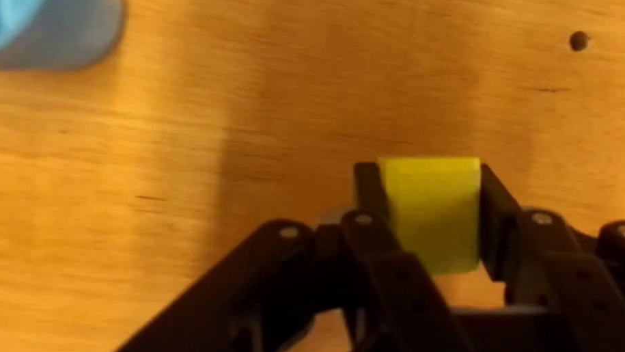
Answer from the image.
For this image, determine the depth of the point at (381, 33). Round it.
Maybe 24 centimeters.

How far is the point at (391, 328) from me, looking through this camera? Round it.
About 8 centimeters.

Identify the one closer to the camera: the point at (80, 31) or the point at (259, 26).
the point at (80, 31)

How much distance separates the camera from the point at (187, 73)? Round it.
24 centimeters, roughly.

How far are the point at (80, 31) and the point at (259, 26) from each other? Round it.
That's roughly 8 centimeters.

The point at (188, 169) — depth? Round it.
The depth is 25 centimeters.

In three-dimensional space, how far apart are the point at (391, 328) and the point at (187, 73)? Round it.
19 centimeters or so.

